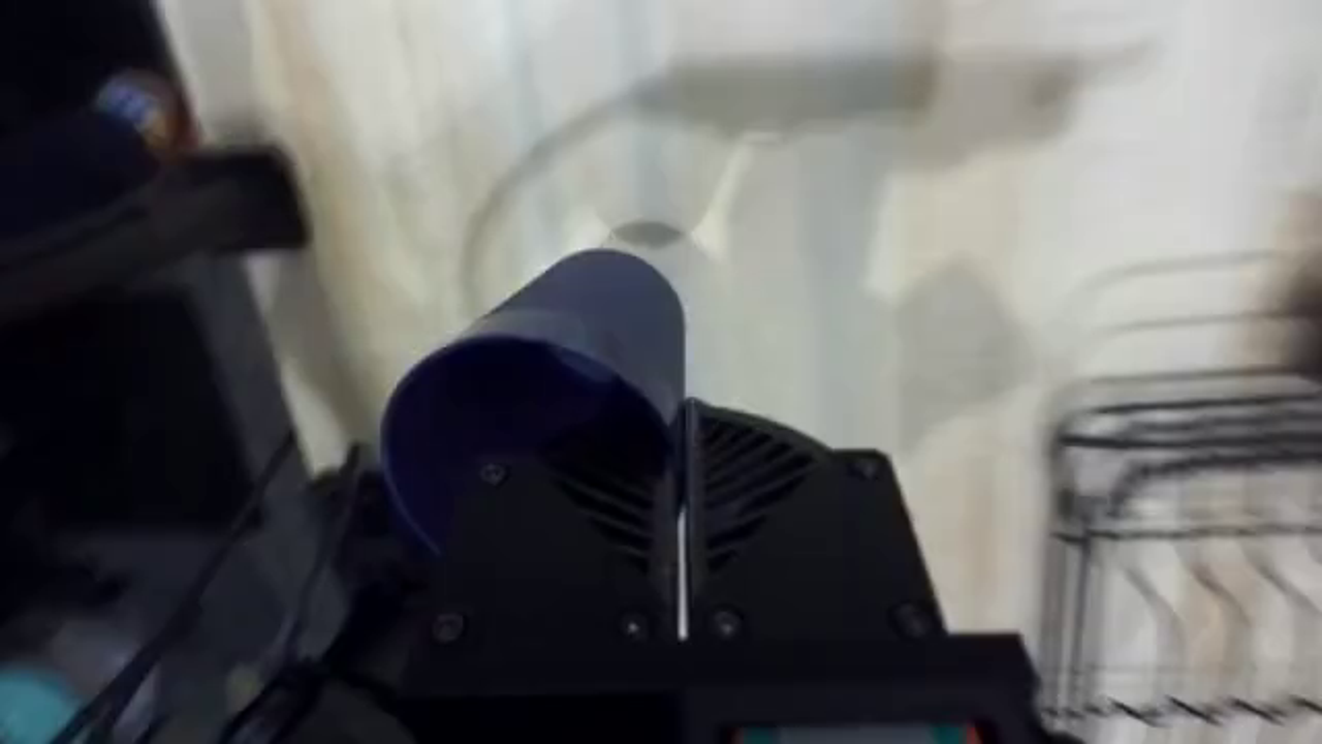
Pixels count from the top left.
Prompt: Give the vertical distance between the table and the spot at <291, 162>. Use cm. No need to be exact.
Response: 0cm

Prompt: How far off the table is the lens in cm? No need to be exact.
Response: 33cm

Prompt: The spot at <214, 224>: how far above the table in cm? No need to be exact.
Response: 4cm

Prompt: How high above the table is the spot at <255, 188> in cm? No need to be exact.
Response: 2cm

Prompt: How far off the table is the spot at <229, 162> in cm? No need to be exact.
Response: 2cm

